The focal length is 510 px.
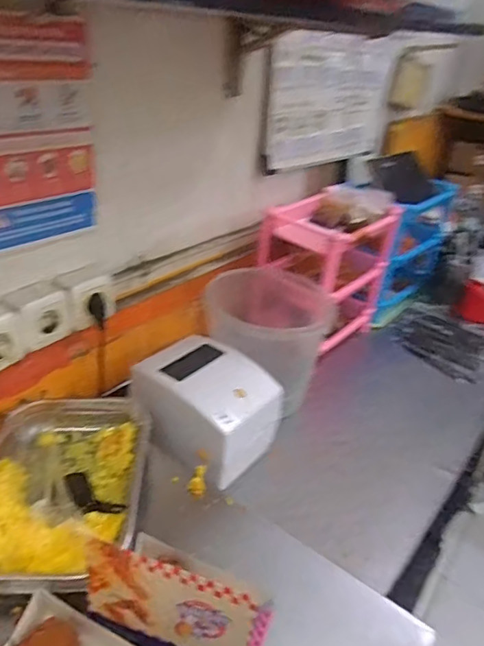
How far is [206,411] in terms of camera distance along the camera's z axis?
80.2 centimetres

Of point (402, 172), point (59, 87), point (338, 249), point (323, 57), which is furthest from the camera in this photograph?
point (402, 172)

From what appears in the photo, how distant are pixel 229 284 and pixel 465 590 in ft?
4.141

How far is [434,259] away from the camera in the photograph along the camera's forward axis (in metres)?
1.626

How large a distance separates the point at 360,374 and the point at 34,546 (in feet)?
2.766

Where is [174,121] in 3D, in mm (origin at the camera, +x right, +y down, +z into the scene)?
(-120, -360, 916)

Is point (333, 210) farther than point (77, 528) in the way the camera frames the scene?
Yes

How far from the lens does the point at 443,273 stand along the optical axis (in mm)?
1622

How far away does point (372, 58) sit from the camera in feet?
4.505

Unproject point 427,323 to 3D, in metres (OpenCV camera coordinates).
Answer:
(0.506, 0.001, 1.404)

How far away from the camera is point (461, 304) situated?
5.262ft

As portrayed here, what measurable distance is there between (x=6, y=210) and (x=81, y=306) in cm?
17.9

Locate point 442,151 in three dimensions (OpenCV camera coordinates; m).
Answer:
(0.825, -0.707, 2.117)

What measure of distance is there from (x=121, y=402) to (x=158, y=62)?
21.88 inches

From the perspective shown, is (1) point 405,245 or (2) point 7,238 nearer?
(2) point 7,238

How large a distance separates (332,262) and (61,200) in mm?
557

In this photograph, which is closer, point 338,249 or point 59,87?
point 59,87

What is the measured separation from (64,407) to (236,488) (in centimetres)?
32.5

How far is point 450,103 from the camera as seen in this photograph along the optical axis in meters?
2.484

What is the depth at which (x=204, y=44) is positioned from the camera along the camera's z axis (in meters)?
0.903

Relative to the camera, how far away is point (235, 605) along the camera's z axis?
46.2cm

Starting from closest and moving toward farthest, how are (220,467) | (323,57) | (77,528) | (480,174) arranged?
(77,528) → (220,467) → (323,57) → (480,174)

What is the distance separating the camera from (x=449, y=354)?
1331 millimetres
